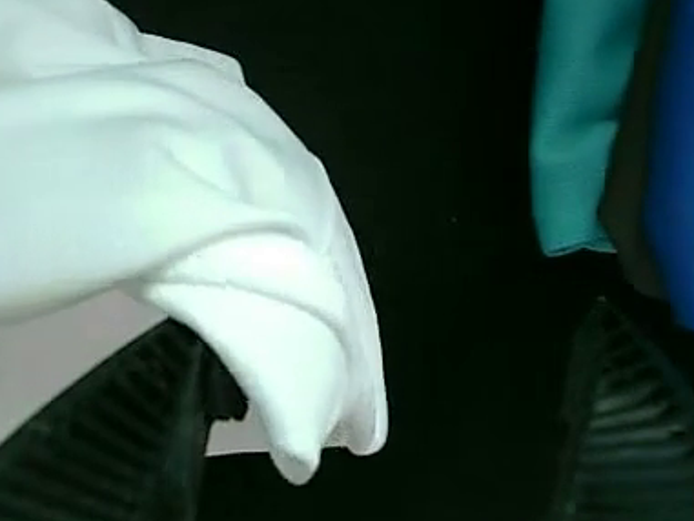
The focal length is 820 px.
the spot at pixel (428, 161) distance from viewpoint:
236 mm
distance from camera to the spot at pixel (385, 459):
243 mm
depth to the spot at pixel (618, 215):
191 mm
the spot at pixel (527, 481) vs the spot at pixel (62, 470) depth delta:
157 mm
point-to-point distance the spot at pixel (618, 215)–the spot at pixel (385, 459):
98 mm
